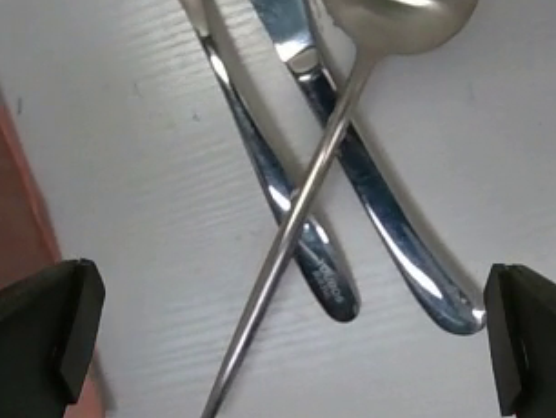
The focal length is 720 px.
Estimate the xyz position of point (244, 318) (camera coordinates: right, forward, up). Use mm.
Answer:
(-12, 266, -40)

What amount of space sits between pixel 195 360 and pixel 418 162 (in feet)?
0.40

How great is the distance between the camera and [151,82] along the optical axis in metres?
0.25

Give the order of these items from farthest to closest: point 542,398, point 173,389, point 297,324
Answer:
point 173,389, point 297,324, point 542,398

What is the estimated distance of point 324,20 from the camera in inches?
8.96

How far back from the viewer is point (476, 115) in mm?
228

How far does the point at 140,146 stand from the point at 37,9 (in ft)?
0.19

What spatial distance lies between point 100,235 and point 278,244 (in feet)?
0.24

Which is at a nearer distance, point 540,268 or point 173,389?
point 540,268

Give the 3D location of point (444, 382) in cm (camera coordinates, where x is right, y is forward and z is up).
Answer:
(6.3, 26.6, -6.5)

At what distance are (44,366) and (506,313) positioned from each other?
89 millimetres

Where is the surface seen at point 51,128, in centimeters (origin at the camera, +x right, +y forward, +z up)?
(-8.2, 26.3, 3.0)

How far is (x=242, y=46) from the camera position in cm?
23.6

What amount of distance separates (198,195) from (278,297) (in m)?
0.05

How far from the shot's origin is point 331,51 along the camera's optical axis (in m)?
0.23

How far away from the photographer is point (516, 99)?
22.3 centimetres

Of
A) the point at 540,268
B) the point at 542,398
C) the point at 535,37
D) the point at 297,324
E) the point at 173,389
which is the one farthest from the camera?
the point at 173,389

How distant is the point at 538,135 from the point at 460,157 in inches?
1.02

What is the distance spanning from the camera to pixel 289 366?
0.28 meters

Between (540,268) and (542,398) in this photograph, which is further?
(540,268)

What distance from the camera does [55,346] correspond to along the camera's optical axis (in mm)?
137

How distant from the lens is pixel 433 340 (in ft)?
0.86

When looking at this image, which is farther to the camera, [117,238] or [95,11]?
[117,238]
